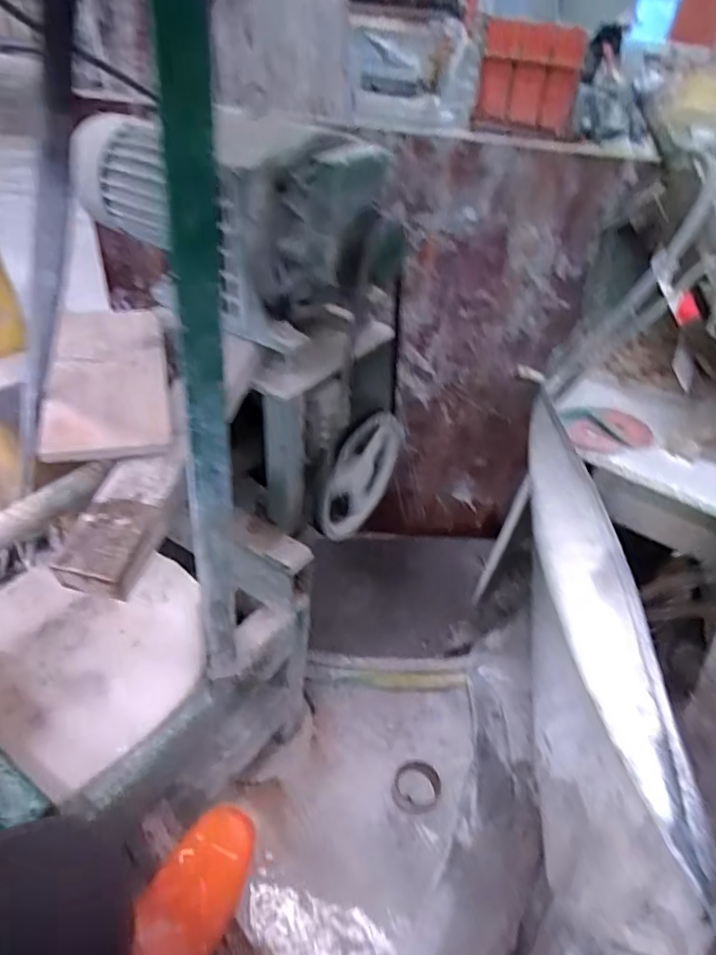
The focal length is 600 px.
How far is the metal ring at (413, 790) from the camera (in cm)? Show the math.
Edges: (416, 760), (416, 814)
True size ≈ 10.2 cm
Apparent size = 814 − 760 = 54 px
Distance = focal length × true size / apparent size = 600 × 10.2 / 54 = 113.3 cm
